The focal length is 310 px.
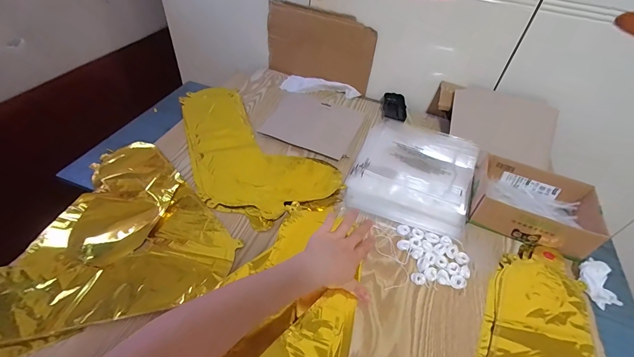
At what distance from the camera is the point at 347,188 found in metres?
0.581

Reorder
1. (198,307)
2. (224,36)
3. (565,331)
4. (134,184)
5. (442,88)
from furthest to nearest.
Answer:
(224,36) > (442,88) > (134,184) > (565,331) > (198,307)

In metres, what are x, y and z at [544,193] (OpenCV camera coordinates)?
(0.420, 0.027, 0.582)

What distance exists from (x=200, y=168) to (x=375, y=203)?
338mm

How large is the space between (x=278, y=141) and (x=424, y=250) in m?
0.371

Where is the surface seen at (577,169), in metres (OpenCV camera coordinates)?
(0.697, -0.024, 0.842)

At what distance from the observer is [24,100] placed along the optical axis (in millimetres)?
756

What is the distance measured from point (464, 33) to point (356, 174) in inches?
15.85

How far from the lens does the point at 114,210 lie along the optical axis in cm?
49.6

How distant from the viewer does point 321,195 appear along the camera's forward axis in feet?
1.877

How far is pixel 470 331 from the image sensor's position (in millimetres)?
430

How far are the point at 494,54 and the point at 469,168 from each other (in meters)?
0.268

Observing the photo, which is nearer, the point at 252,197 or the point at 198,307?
the point at 198,307

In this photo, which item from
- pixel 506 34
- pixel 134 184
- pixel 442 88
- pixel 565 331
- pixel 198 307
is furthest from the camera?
pixel 442 88

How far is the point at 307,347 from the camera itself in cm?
38.7

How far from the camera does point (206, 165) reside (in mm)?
612

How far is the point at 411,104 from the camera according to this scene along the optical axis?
0.807 meters

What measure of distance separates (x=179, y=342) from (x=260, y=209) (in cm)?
27.5

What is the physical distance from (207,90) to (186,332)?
24.91 inches

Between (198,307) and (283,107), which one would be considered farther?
(283,107)

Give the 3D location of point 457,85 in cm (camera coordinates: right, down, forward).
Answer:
(33.1, -21.8, 74.2)

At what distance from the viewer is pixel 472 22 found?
2.196 ft

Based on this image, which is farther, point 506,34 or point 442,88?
point 442,88
